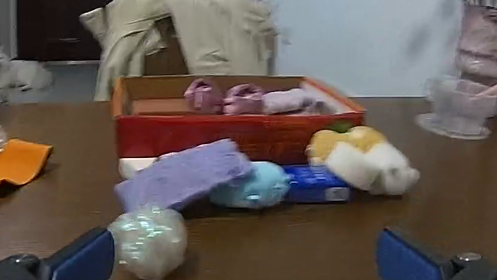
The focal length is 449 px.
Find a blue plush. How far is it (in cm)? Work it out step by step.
Position in the image: (252, 184)
Opposite edges: (221, 185), (290, 185)
Size in the image = 290 − 221 = 69 px
True size ≈ 7.4 cm
Depth = focal length × true size / size in the image = 449 × 7.4 / 69 = 48.2 cm
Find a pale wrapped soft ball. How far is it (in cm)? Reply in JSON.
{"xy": [150, 243], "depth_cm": 33.3}
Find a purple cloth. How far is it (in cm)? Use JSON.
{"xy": [183, 181], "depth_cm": 44.6}
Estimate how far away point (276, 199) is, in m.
0.464
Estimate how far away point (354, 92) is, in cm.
160.8
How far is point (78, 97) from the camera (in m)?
3.491
